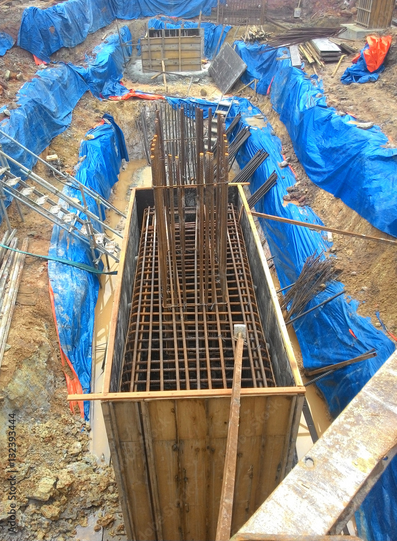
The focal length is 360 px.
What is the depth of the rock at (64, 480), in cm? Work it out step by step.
Endpoints: (66, 470), (57, 489)
Physical size: about 30.8 cm
Apparent size = sqrt((66 - 57)^2 + (489 - 470)^2) = 21 px
Depth = focal length * physical size / apparent size = 360 * 30.8 / 21 = 528.0 cm
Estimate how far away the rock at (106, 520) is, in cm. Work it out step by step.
Endpoints: (96, 523), (114, 515)
Physical size: about 26.6 cm
Apparent size = sqrt((114 - 96)^2 + (523 - 515)^2) = 20 px
Depth = focal length * physical size / apparent size = 360 * 26.6 / 20 = 478.8 cm
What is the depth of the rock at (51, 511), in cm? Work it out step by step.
Endpoints: (40, 510), (61, 510)
Physical size: about 29.3 cm
Apparent size = 61 - 40 = 21 px
Depth = focal length * physical size / apparent size = 360 * 29.3 / 21 = 502.3 cm
